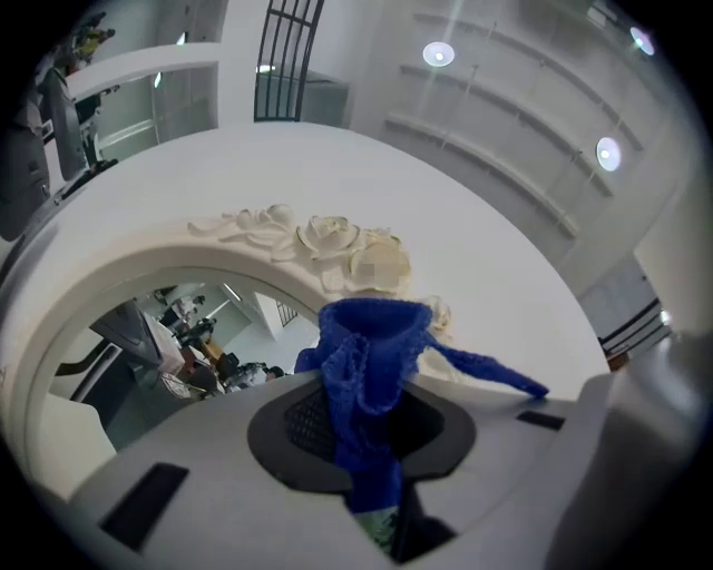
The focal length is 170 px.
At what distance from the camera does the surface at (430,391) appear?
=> ~69 mm
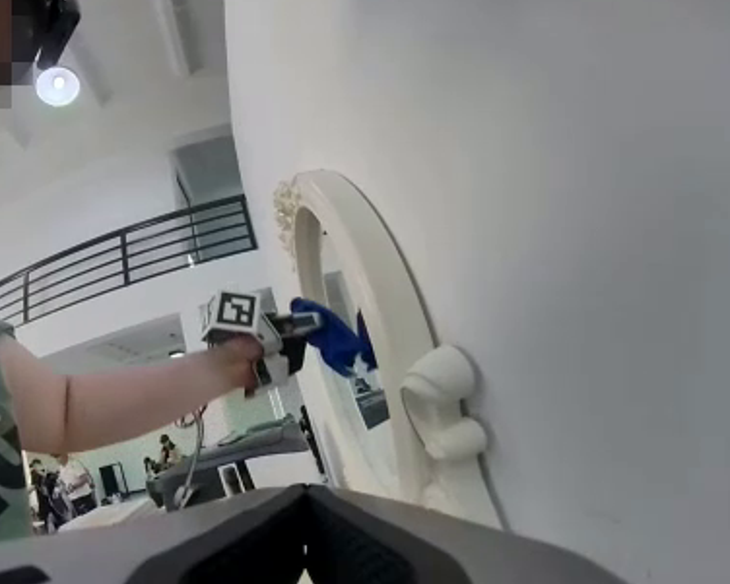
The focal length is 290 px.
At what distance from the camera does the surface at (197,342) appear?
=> ~2432 mm
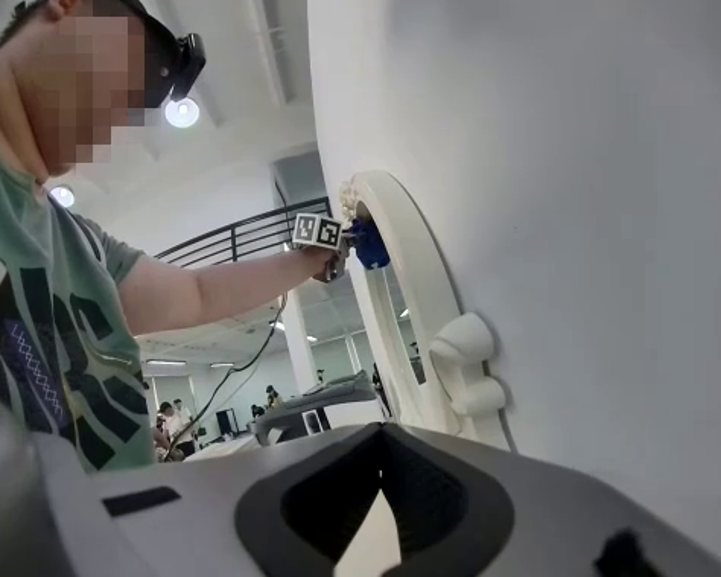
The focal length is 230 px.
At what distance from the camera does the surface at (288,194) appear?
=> ~3999 mm
